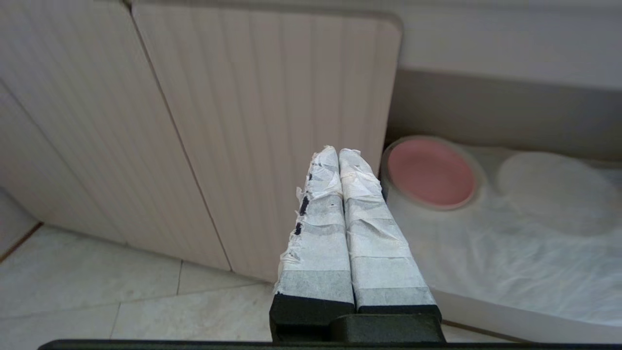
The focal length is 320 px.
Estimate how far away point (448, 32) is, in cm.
38.9
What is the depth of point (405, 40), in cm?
41.0
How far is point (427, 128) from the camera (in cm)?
91.5
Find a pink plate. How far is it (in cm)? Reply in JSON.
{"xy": [430, 173], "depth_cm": 74.9}
